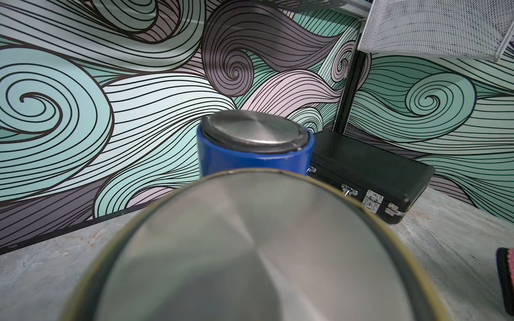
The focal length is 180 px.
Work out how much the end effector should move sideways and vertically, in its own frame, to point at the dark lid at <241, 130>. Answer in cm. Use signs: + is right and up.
-0.6, 6.2
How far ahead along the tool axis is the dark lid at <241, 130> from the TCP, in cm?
2.2
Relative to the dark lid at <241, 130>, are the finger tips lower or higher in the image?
Lower
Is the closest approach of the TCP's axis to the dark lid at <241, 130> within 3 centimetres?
No
